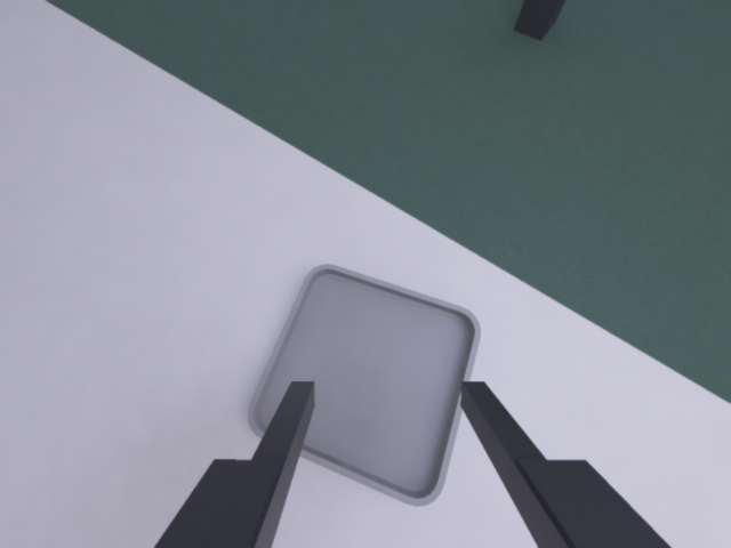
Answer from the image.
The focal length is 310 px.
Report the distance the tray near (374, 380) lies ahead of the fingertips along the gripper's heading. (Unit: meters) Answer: Close to 0.152 meters.
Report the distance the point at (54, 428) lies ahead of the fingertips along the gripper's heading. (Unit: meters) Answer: Close to 0.150 meters.
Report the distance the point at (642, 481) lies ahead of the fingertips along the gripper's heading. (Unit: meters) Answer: Close to 0.107 meters.
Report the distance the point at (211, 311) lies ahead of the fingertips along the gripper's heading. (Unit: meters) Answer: Close to 0.197 meters.
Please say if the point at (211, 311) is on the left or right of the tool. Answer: That's left.
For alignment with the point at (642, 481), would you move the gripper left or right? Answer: The answer is right.
